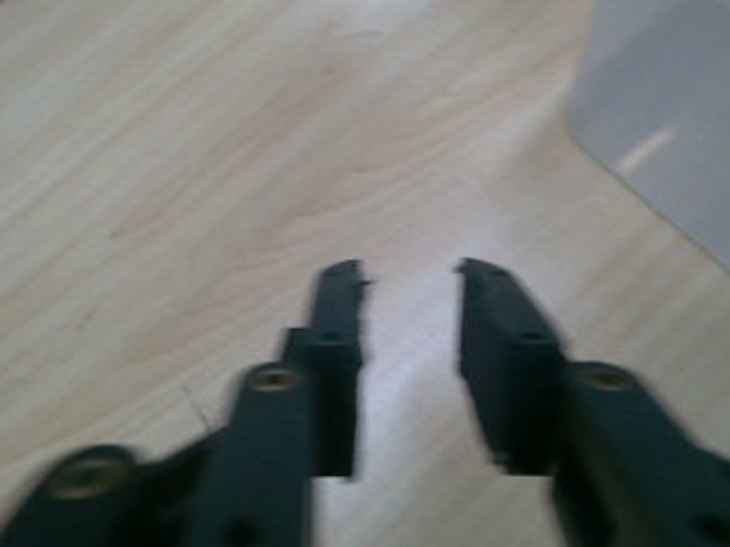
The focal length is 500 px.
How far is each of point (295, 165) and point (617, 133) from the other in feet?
0.443

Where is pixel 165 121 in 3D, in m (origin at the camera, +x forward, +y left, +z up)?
(0.239, 0.097, 0.074)

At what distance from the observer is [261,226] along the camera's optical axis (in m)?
0.212

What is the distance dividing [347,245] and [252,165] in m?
0.061

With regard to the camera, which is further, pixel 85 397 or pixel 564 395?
pixel 85 397

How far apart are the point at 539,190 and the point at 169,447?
6.93 inches

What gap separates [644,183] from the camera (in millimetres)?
193

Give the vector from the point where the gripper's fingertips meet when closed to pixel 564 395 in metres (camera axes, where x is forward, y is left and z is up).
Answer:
(-0.042, -0.020, -0.010)

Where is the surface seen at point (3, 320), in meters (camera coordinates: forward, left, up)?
(0.217, 0.161, -0.021)

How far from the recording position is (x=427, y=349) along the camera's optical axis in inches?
7.30

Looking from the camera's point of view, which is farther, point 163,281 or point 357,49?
point 357,49

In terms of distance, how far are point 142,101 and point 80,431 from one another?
0.516ft

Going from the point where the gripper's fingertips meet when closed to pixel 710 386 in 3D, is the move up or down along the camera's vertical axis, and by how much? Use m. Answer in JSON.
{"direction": "down", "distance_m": 0.031}

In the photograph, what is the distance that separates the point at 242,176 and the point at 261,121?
1.13 inches

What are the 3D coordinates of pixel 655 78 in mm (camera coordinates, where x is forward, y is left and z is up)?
(207, -122, 82)

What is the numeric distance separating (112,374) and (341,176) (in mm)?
126

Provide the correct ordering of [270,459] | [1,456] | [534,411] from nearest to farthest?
[270,459]
[534,411]
[1,456]

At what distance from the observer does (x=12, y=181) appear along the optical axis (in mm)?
242

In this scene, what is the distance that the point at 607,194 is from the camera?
19.3 centimetres

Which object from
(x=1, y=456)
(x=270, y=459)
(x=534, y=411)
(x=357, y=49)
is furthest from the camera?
(x=357, y=49)

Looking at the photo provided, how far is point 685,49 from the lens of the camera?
0.688 feet

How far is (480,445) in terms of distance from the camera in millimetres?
172

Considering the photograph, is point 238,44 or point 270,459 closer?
point 270,459

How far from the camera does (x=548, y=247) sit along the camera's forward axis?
0.190 meters

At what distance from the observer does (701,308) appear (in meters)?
0.175

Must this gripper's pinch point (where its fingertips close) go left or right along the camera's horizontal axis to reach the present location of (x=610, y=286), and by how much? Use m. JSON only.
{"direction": "right", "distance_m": 0.082}

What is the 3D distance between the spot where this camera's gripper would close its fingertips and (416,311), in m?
0.078
